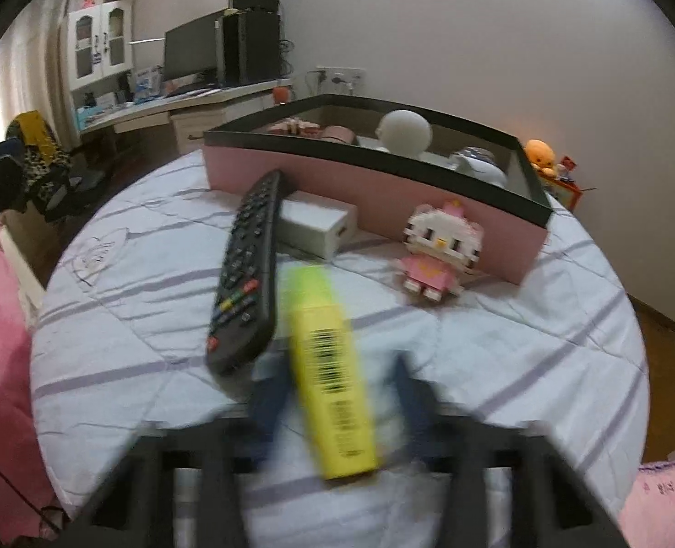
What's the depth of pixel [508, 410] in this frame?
3.8 in
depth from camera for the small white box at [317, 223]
6.4 in
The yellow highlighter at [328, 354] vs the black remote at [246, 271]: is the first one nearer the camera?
Yes
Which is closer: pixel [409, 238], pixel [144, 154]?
Pixel [409, 238]
